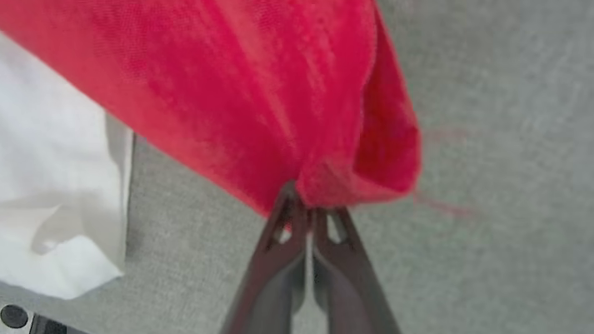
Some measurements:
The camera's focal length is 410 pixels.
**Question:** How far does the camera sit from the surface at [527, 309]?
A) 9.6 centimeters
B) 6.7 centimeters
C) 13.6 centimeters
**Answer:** C

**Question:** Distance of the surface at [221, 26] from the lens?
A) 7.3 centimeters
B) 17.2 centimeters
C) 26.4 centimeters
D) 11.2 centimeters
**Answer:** D

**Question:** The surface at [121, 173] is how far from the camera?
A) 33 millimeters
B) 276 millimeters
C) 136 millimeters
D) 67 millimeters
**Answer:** C

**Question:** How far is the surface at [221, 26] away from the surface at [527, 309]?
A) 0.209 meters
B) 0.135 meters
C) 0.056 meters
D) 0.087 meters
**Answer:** B

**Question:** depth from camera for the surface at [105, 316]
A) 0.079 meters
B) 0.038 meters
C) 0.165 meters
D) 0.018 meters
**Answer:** C

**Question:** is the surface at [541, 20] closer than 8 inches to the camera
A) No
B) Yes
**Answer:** B

